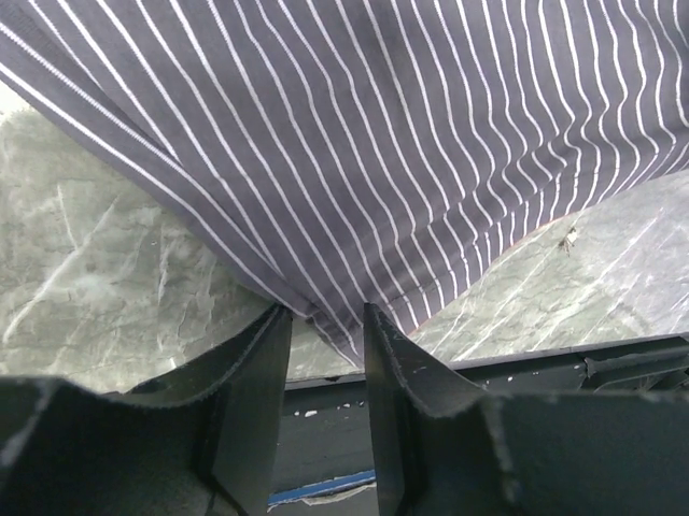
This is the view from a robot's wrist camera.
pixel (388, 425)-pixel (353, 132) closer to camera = pixel (388, 425)
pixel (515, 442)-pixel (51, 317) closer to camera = pixel (515, 442)
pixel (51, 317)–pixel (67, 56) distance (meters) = 0.073
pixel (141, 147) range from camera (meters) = 0.103
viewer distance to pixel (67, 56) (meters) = 0.090
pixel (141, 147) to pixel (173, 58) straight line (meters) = 0.023
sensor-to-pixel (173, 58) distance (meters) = 0.096
